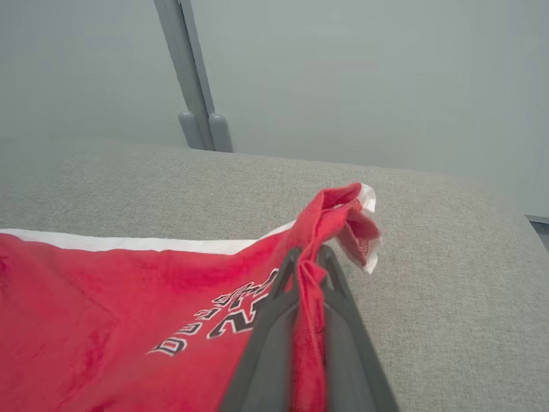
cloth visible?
yes
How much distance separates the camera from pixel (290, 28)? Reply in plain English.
From where the picture was taken, pixel (290, 28) is about 507 mm away.
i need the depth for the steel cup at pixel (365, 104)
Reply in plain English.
I don't see the steel cup anywhere in the frame.
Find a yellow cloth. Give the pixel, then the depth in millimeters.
I can't spot any yellow cloth.
